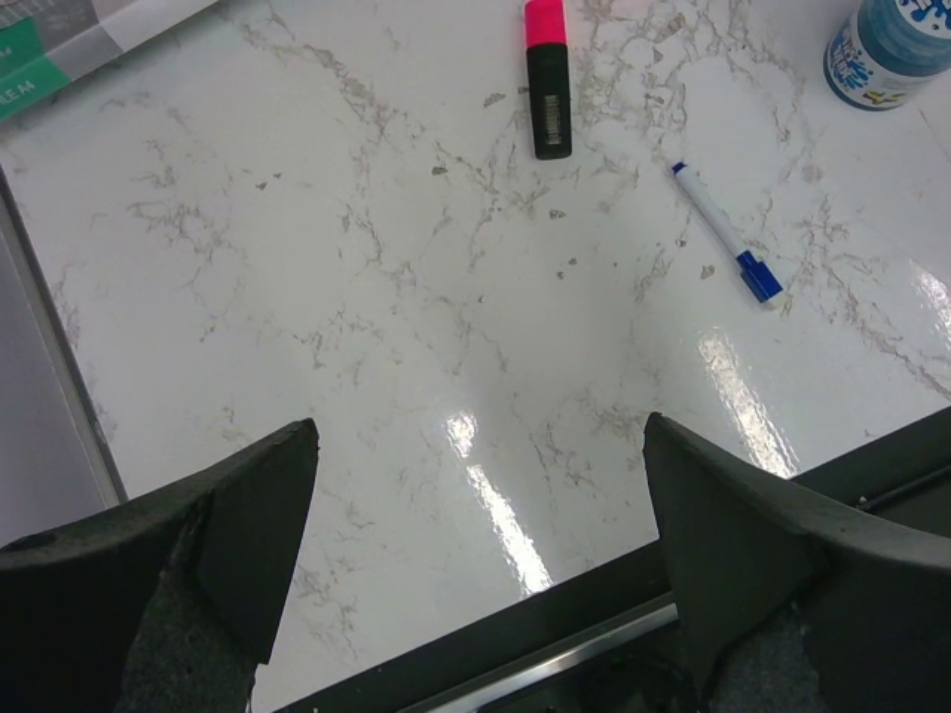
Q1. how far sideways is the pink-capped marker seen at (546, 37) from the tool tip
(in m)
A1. My estimate is 0.04 meters right.

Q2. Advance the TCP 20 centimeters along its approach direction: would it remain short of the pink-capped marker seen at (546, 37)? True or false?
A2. true

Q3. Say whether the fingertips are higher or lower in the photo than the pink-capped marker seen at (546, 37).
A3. The fingertips are lower in the photo.

